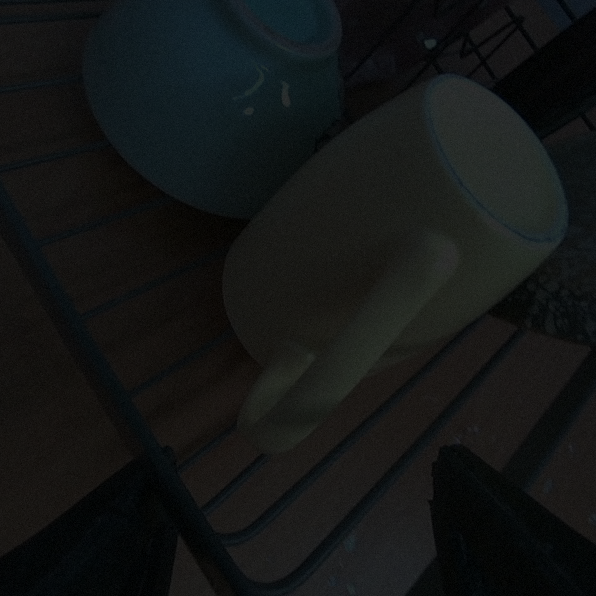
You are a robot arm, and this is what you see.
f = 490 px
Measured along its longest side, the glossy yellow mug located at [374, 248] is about 107 mm.
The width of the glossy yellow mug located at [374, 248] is 62 mm.
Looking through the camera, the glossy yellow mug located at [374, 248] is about 122 mm away.
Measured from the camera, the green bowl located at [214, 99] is 166 mm away.
